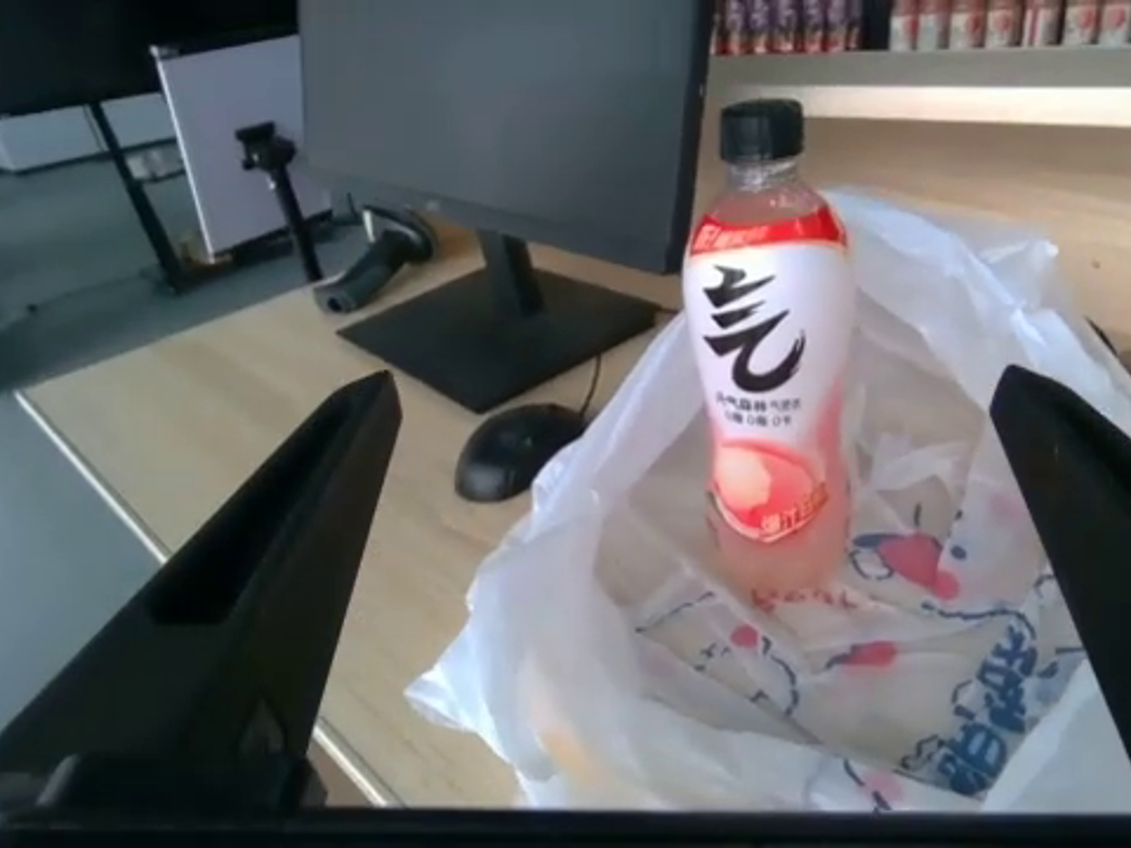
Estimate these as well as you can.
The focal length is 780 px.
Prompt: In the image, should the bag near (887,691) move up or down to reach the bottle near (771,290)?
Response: Up.

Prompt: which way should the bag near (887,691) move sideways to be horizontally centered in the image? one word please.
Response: Left.

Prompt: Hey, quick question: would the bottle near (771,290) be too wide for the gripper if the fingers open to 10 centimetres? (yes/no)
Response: No.

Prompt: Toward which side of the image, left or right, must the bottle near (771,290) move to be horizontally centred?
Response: Left.

